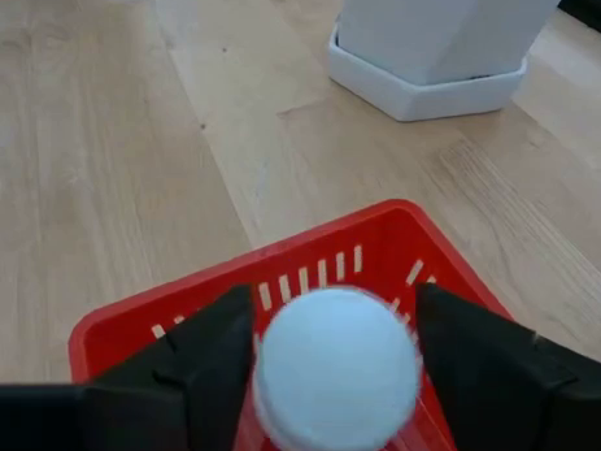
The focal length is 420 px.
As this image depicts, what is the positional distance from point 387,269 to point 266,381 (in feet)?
0.24

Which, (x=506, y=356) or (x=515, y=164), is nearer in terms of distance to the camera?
(x=506, y=356)

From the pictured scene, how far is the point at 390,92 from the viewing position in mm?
245

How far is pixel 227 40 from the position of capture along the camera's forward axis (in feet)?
1.02

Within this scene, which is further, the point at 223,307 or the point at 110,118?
the point at 110,118

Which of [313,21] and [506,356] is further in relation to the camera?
[313,21]

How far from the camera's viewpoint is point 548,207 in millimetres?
215

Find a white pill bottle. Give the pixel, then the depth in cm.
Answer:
(338,368), 8.8 cm

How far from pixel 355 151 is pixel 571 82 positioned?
6.39 inches

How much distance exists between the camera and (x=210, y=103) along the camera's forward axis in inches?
10.47

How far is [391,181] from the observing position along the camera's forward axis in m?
0.23

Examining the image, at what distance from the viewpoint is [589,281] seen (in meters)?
0.19

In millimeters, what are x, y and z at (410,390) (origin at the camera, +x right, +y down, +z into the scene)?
(23, 35, 88)

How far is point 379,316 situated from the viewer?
0.311ft

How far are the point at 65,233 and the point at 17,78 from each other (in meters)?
0.15

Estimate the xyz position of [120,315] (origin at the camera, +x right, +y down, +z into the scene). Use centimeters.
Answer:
(-5.1, 2.5, 11.8)

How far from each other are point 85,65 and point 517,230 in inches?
11.67

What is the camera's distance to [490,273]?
0.629 feet
